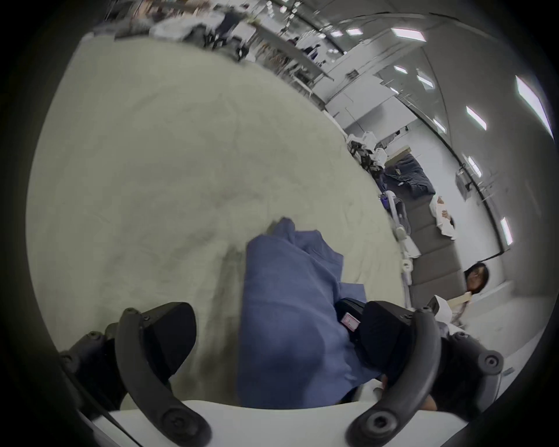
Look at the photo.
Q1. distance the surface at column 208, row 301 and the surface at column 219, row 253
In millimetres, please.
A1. 40 millimetres

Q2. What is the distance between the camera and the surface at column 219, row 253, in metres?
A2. 0.127 metres

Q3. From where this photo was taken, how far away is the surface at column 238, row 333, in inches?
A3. 4.2 inches

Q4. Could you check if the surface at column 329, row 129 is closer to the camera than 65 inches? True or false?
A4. True

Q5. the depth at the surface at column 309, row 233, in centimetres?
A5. 19.5 centimetres

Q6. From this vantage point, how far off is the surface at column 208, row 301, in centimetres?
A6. 10.4 centimetres

